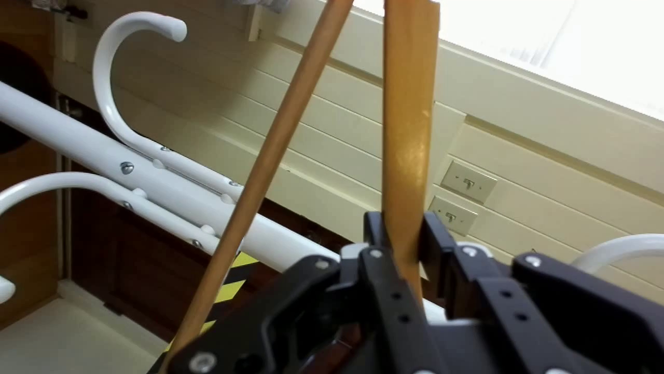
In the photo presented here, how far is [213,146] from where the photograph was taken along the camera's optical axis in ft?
3.721

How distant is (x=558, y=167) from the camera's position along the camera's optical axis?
86.7cm

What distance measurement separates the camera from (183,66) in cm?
109.9

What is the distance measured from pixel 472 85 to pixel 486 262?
0.833 metres

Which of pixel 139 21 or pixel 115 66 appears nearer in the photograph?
pixel 139 21

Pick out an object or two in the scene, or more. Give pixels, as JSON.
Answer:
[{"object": "hanger", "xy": [410, 124]}]

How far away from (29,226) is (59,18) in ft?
2.539

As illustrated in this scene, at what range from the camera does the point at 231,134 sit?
110.7cm

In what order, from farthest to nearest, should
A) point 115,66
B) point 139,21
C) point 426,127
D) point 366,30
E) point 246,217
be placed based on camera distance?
point 115,66, point 366,30, point 139,21, point 246,217, point 426,127

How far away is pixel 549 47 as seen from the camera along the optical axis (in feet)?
2.747

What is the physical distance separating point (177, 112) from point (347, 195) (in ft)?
1.891

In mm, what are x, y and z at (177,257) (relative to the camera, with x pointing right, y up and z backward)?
(-561, -243, -1355)

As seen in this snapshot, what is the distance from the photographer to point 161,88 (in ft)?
3.761

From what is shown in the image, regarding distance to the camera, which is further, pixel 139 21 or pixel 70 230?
pixel 70 230

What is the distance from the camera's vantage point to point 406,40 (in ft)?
0.432

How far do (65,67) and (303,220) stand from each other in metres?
0.921

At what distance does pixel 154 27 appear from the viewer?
1.090ft

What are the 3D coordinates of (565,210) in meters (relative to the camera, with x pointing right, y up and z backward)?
(0.539, -0.048, -0.890)
